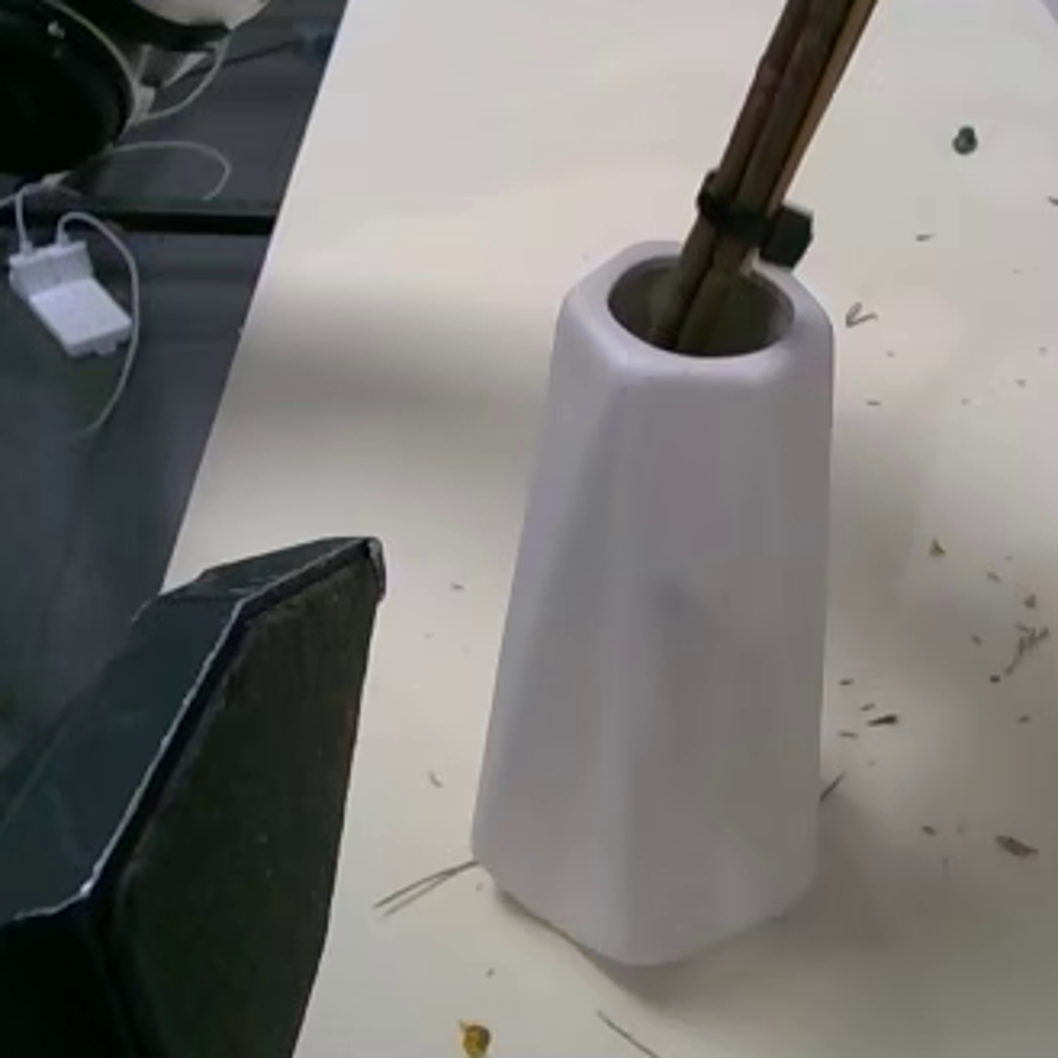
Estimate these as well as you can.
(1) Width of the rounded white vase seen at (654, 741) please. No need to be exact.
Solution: approximately 0.06 meters
